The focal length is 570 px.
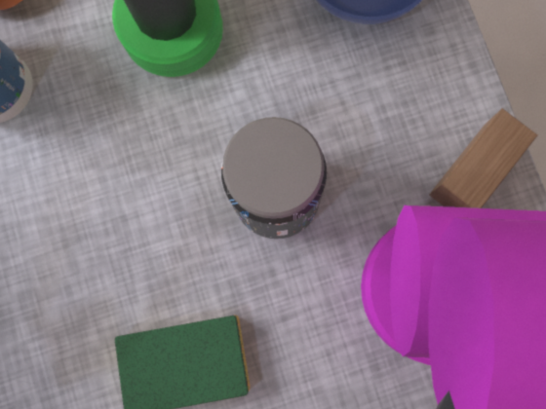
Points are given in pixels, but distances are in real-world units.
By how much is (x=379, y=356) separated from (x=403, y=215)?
0.164 m

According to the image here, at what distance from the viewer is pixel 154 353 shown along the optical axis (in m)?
0.456

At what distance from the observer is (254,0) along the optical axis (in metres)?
0.537

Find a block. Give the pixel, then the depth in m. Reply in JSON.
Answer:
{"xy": [484, 163], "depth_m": 0.458}

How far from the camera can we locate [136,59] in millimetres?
509

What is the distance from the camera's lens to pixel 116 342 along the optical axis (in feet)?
1.504

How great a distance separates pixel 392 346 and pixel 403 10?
28.3 cm

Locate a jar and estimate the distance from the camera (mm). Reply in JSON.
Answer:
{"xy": [274, 176], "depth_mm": 388}

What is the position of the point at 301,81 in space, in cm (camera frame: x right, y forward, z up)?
(2.7, 52.2, 11.2)

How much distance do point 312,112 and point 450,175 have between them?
0.137 metres

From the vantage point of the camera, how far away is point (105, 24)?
53.6cm

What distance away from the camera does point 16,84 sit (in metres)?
0.498

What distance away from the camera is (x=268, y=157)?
0.391m

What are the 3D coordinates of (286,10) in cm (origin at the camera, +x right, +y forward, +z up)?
(1.3, 53.4, 18.0)

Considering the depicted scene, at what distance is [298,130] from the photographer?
39.4 centimetres
